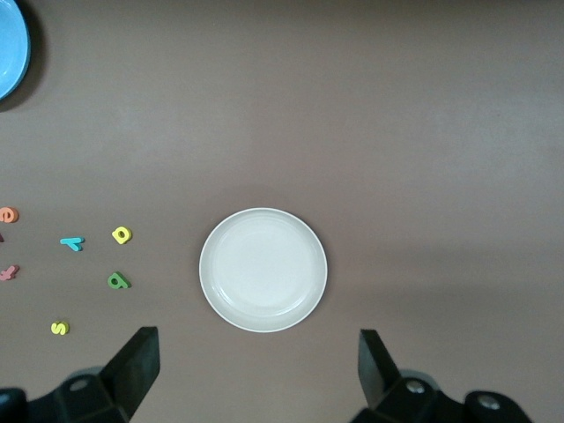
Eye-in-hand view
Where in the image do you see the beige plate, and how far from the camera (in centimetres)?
column 263, row 270, 54.7 centimeters
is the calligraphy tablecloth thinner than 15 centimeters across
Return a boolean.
Not in this picture
